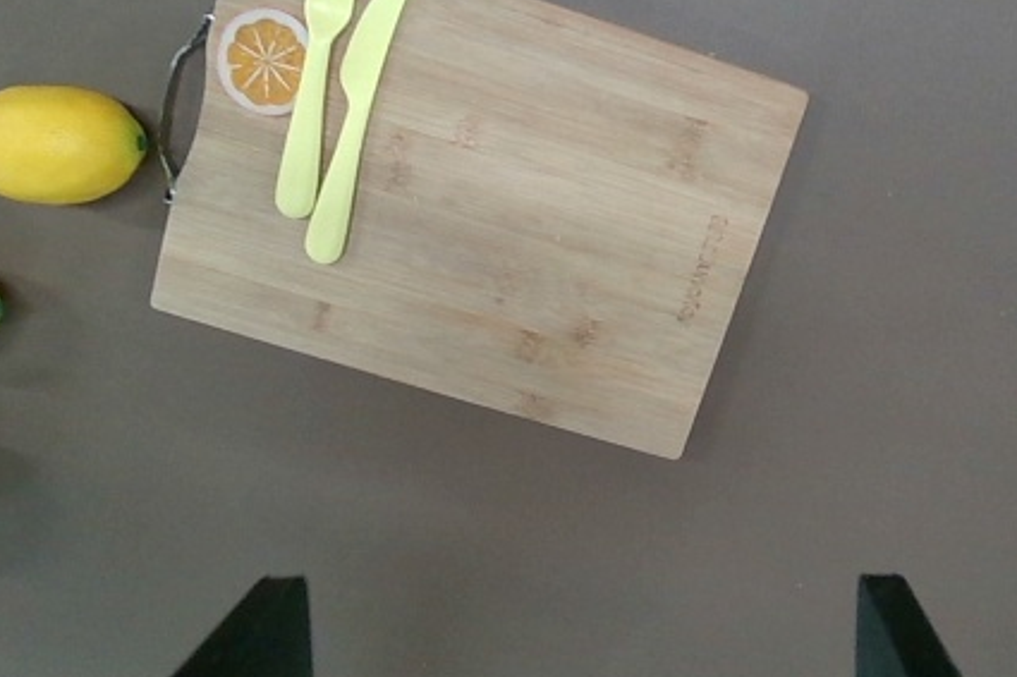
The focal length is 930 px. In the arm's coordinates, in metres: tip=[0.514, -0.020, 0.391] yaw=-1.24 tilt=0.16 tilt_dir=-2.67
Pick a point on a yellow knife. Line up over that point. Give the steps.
Yellow knife: at (362, 65)
Where the gripper would land: (610, 189)
Error right in the picture ~ -0.133 m
Error up in the picture ~ 0.073 m
Picture right, in the arm's axes = (cos(yaw), sin(yaw)) = (cos(-1.24), sin(-1.24)) = (0.325, -0.946)
Picture up, in the arm's axes = (-sin(yaw), cos(yaw)) = (0.946, 0.325)
Move = error right * picture right + error up * picture up = -0.133 * (0.325, -0.946) + 0.073 * (0.946, 0.325) = (0.026, 0.150) m
New position = tip + move = (0.514, -0.020) + (0.026, 0.150) = (0.540, 0.130) m
Length of the move = sqrt(0.026**2 + 0.150**2) = 0.152 m
Lined up to begin with (within 0.02 m)? 0.152 >= 0.02, so no
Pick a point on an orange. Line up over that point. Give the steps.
Orange: at (262, 53)
Where the gripper would land: (610, 189)
Error right in the picture ~ -0.187 m
Error up in the picture ~ 0.081 m
Picture right, in the arm's axes = (cos(yaw), sin(yaw)) = (cos(-1.24), sin(-1.24)) = (0.325, -0.946)
Picture up, in the arm's axes = (-sin(yaw), cos(yaw)) = (0.946, 0.325)
Move = error right * picture right + error up * picture up = -0.187 * (0.325, -0.946) + 0.081 * (0.946, 0.325) = (0.016, 0.203) m
New position = tip + move = (0.514, -0.020) + (0.016, 0.203) = (0.530, 0.183) m
Length of the move = sqrt(0.016**2 + 0.203**2) = 0.204 m
Lined up to begin with (within 0.02 m)? 0.204 >= 0.02, so no
